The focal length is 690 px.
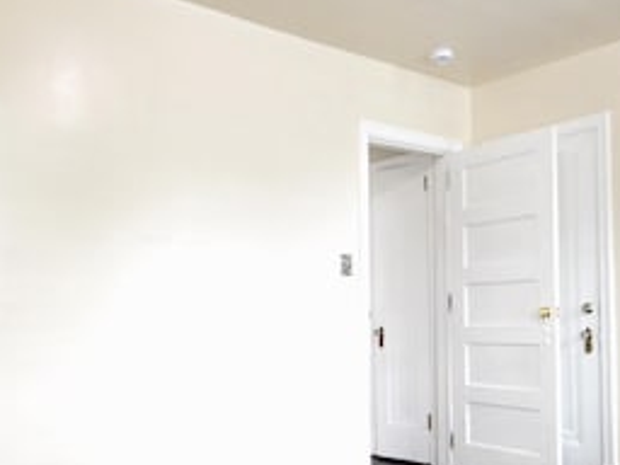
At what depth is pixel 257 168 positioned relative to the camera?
3664 millimetres

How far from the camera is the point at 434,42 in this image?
4004 millimetres

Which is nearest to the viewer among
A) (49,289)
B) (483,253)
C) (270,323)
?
(49,289)

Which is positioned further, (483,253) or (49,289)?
(483,253)

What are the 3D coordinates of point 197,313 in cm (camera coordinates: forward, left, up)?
(334, 55, -40)

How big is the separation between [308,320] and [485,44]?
1861mm

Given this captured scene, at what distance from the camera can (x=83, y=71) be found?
3.11 meters

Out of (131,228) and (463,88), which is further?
(463,88)

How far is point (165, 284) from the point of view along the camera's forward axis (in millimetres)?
3244

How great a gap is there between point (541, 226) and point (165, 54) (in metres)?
2.23

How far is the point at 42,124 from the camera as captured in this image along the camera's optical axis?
2962 millimetres

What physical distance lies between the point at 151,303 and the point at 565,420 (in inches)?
103

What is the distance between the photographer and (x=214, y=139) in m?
3.51

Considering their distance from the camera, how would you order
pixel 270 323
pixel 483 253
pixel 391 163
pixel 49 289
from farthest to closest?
1. pixel 391 163
2. pixel 483 253
3. pixel 270 323
4. pixel 49 289

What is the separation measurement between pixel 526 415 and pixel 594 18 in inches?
85.7

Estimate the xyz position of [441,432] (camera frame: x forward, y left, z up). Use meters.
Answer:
(4.55, -0.89, -1.35)

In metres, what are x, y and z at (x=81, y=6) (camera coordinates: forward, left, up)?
(3.14, 1.00, 0.98)

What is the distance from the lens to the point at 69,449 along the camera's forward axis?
286 centimetres

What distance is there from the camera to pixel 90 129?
122 inches

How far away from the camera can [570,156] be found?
14.0 ft

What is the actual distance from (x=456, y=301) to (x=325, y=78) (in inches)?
63.2

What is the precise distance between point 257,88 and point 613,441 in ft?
9.18

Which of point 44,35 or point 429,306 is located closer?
point 44,35
